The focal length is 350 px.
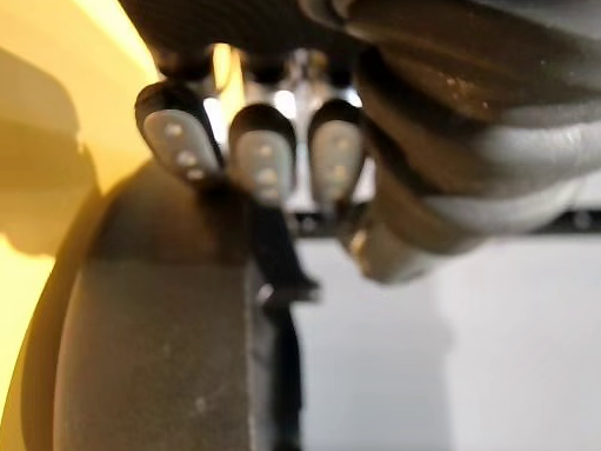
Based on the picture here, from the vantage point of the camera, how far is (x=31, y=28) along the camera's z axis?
0.297 feet

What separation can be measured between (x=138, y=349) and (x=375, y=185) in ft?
0.214

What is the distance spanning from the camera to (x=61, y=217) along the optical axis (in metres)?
0.096

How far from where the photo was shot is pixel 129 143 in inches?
4.97

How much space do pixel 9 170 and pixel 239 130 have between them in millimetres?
56

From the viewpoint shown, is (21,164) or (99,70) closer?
(21,164)

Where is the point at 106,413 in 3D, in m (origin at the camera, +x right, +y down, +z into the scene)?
(-0.043, 0.042, 0.077)

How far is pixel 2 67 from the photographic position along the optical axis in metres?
0.082

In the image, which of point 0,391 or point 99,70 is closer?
point 0,391

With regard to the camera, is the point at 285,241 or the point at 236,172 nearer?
the point at 236,172

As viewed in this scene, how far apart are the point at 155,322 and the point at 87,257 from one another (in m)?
0.032

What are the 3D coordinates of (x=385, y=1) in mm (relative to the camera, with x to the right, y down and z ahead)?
(13, -33, 54)

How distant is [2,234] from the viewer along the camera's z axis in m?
0.080

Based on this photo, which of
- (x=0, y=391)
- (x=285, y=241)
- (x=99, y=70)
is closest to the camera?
(x=0, y=391)

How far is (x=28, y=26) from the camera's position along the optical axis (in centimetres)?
9.0

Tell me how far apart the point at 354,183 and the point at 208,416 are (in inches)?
2.66

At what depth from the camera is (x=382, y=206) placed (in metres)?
0.078

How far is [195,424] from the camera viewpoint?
7.7 cm

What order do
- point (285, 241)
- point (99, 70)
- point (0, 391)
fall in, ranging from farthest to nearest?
point (285, 241), point (99, 70), point (0, 391)

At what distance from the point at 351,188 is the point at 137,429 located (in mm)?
77

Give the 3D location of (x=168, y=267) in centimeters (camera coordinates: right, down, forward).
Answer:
(-3.5, 1.1, 9.3)

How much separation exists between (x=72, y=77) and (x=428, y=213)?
10.6 cm

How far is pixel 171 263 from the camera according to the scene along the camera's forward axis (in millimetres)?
94
